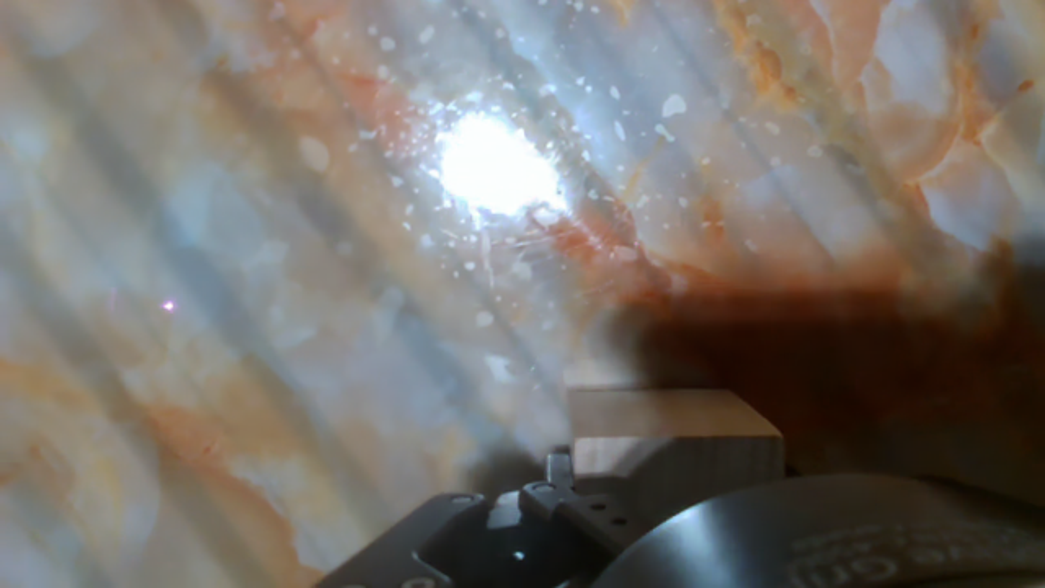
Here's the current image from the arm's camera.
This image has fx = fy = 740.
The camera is 224 mm above the tabletop.
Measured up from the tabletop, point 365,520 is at 0 mm.
